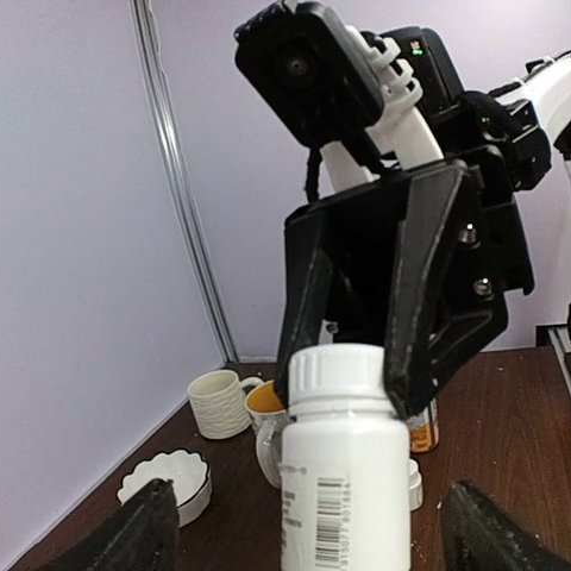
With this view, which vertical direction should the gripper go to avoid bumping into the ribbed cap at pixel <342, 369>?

down

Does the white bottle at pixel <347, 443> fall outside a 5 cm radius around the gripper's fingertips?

No

